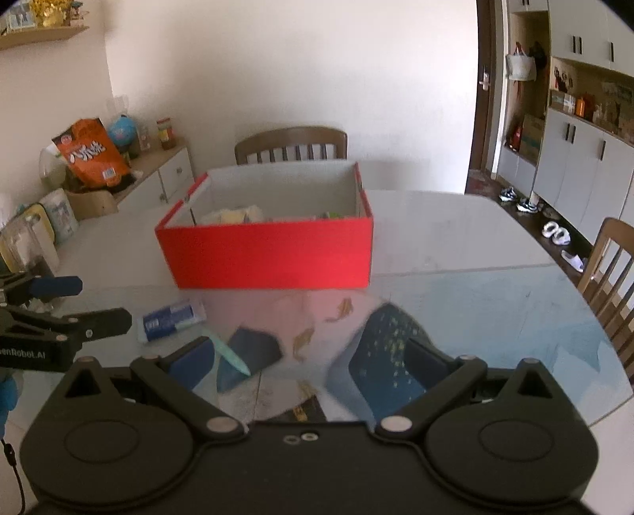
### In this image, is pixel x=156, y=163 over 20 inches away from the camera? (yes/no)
yes

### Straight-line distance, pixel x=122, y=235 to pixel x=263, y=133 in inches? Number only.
28.1

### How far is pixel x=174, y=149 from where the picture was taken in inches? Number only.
42.4

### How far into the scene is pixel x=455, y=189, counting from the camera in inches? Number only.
51.0

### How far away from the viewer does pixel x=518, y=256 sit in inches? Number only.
16.8

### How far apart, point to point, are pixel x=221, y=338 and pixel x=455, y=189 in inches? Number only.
53.3

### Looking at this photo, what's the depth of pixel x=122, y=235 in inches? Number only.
22.5

